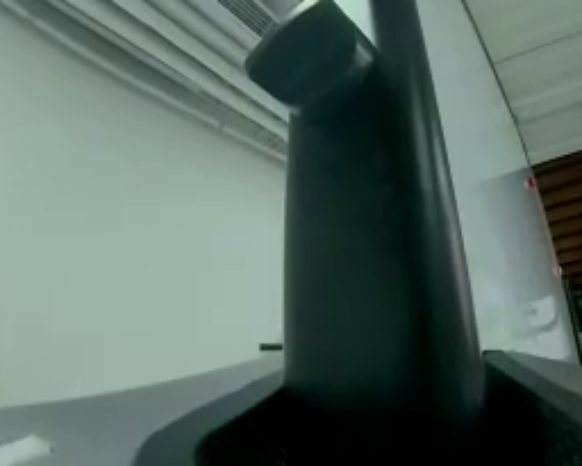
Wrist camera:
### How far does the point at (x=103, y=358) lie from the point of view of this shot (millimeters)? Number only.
1574

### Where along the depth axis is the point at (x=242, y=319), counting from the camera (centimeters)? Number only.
217.5

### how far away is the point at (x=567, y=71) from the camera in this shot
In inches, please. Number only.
73.0

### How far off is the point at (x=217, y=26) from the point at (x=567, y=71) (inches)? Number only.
98.7

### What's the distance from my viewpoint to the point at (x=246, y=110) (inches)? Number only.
87.2

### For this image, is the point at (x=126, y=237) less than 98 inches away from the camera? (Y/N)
Y

